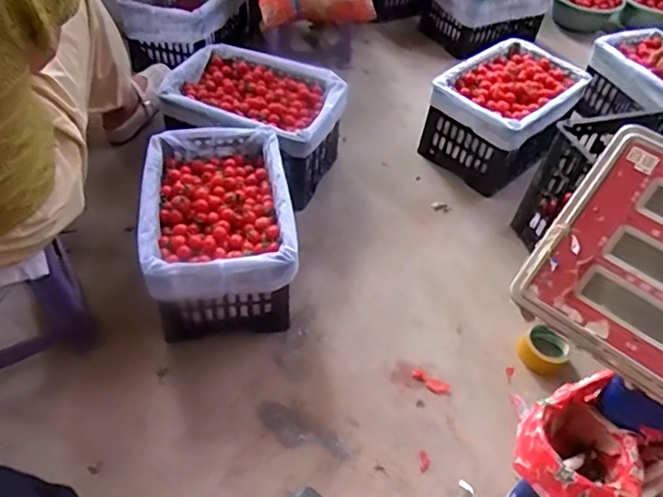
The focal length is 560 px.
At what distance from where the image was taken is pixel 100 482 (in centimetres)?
82.9

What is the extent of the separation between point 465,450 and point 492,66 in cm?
88.2

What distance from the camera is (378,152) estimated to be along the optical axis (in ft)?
4.466

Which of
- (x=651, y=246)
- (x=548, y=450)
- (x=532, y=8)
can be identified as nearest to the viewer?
(x=651, y=246)

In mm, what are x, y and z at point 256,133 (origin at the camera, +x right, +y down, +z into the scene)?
(-143, -222, 1070)

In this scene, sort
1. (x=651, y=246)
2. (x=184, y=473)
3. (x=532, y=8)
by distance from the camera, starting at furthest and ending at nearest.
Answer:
1. (x=532, y=8)
2. (x=184, y=473)
3. (x=651, y=246)

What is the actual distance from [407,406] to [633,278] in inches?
25.21

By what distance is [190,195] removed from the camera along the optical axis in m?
0.971

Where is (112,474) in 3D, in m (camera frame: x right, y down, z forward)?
(-0.330, 0.341, 0.838)

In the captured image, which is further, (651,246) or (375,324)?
(375,324)

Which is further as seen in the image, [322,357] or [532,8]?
[532,8]

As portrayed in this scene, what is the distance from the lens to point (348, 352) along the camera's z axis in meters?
1.013

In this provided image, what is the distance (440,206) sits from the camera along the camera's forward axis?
4.108 feet

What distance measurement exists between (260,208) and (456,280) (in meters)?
0.428

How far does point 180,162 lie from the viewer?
1063 millimetres

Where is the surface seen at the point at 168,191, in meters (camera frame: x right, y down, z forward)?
(-0.294, -0.104, 1.004)

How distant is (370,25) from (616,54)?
27.52 inches

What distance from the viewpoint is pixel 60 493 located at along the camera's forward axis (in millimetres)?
470

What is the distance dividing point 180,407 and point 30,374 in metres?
0.248

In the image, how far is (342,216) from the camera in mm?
1227

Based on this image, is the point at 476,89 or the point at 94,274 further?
the point at 476,89

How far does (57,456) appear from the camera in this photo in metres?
0.835

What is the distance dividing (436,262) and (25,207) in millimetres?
772
